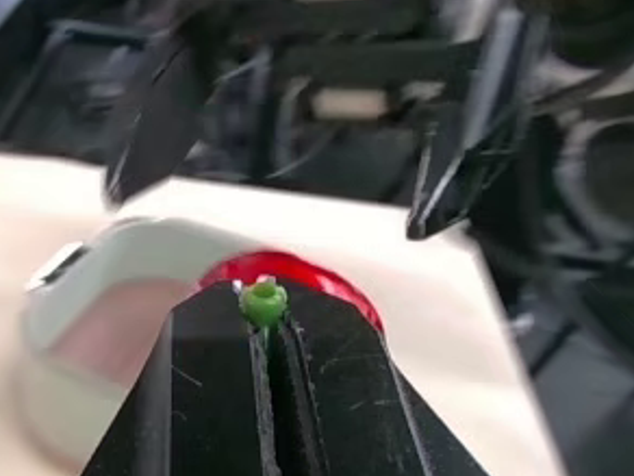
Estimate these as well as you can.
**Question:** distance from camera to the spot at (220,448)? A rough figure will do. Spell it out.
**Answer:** seven centimetres

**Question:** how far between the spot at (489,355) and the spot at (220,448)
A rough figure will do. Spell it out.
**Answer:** fifty-three centimetres

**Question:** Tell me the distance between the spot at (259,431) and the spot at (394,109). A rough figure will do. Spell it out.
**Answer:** nineteen centimetres

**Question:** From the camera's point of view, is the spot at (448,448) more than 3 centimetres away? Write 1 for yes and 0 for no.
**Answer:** 1

